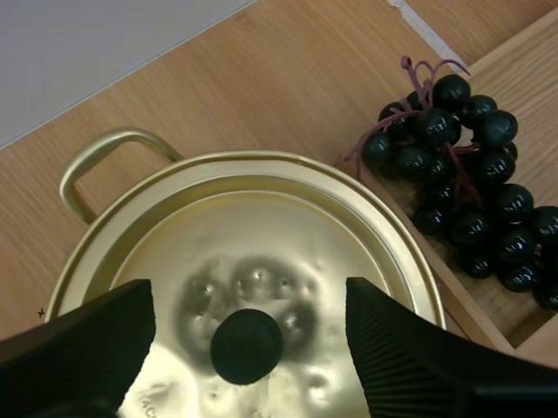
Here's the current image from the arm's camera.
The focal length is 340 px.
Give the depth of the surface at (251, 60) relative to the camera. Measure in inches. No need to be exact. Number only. 10
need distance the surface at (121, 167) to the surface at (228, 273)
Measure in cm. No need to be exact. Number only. 13
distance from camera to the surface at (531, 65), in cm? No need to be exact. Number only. 25
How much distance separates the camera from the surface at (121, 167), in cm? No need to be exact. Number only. 23
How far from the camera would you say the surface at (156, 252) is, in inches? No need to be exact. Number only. 6
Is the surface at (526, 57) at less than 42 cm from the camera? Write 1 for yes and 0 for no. 1
